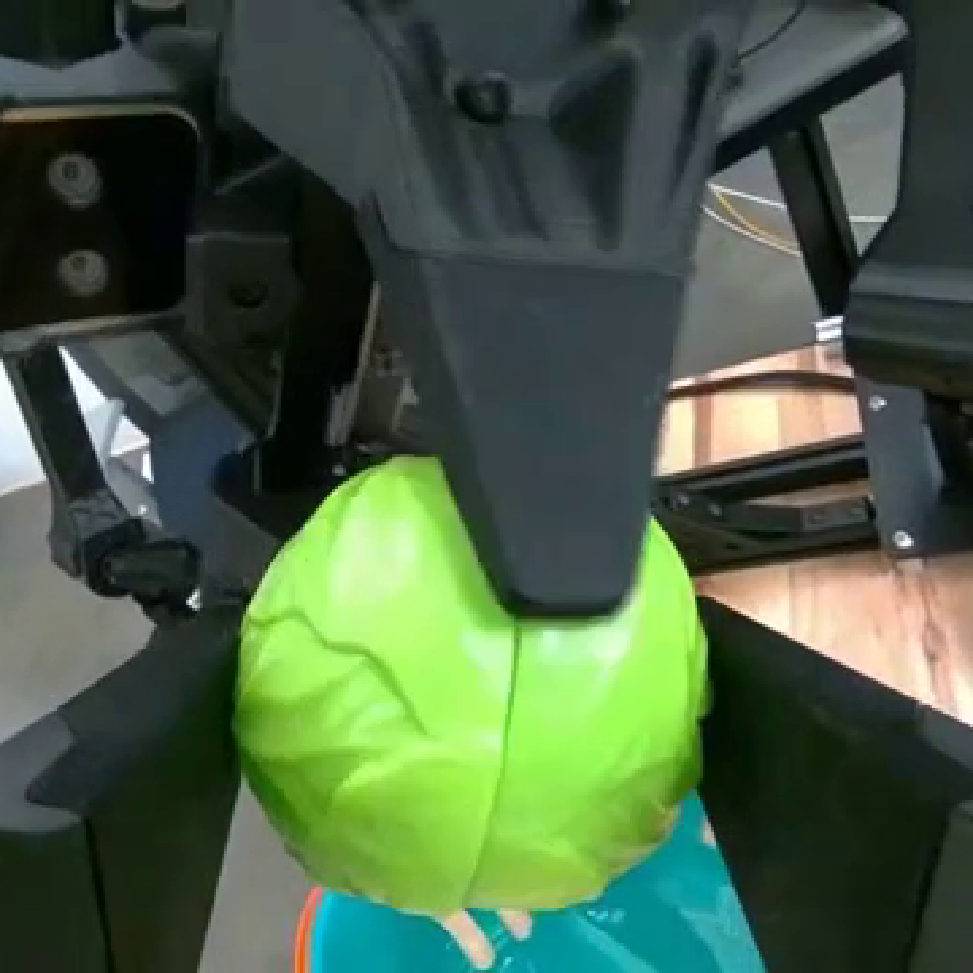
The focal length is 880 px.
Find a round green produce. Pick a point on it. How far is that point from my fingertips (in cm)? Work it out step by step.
Where the fingertips would meet: pixel (470, 637), depth ≈ 10.9 cm
Round green produce: pixel (468, 741), depth ≈ 8.1 cm
Forward = object depth - fingertip depth = 8.1 - 10.9 = -2.8 cm
Right of the fingertips ≈ -0.3 cm
Down from the fingertips ≈ 0.5 cm
Straight-line distance = sqrt(forward^2 + right^2 + down^2) = sqrt((-2.8)^2 + (-0.3)^2 + 0.5^2) = 2.9 cm
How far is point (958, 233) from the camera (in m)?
0.35
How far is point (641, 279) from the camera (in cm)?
8.1
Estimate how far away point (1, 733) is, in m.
2.64
